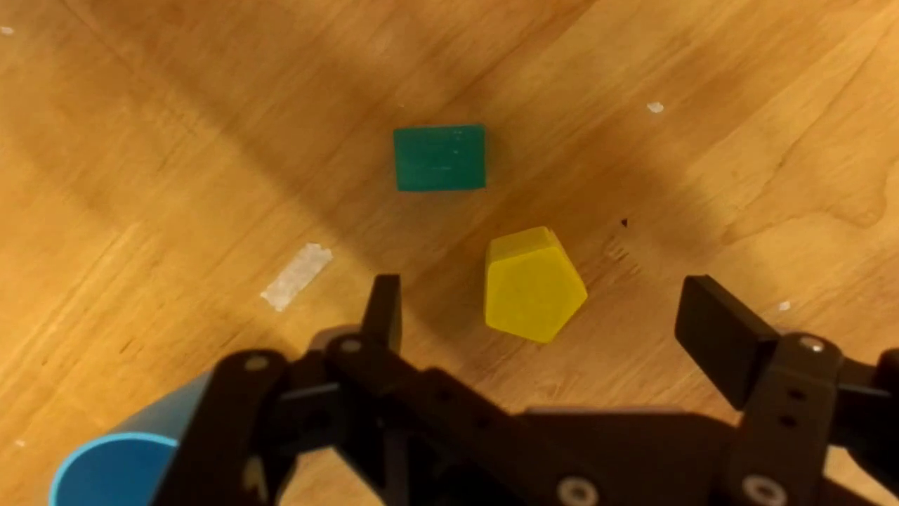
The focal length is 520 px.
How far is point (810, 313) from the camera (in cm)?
23.2
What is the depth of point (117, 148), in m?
0.238
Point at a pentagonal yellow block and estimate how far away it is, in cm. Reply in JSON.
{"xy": [535, 292], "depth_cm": 19.4}
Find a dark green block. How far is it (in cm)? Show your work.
Pixel: (440, 159)
Edges: (394, 159), (484, 157)
Size in the image = √((484 - 394)² + (159 - 157)²) = 90 px
Physical size ≈ 3.3 cm
Depth = focal length × physical size / size in the image = 520 × 3.3 / 90 = 19.1 cm
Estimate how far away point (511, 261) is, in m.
0.192
